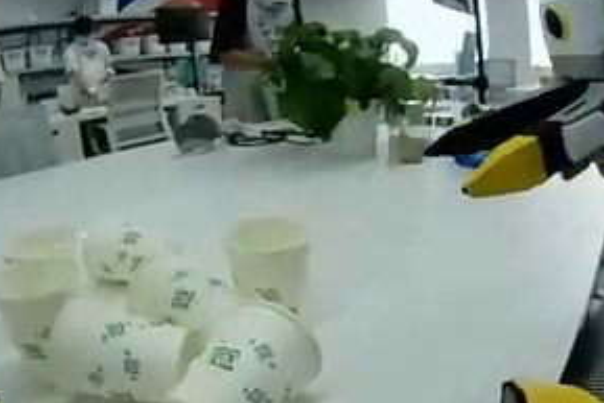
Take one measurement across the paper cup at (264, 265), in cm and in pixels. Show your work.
Actual size ≈ 5.8 cm
Endpoints: (230, 265), (308, 265)
Size in the image = 308 - 230 = 78 px
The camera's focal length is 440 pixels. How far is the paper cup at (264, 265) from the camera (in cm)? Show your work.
Distance from the camera = focal length × actual size / size in the image = 440 × 5.8 / 78 = 32.7 cm
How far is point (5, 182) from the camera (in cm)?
99.2
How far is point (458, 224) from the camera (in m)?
0.537
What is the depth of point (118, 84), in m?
2.997
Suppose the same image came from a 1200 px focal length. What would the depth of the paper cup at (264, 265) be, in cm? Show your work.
Distance from the camera = focal length × actual size / size in the image = 1200 × 5.8 / 78 = 89.2 cm
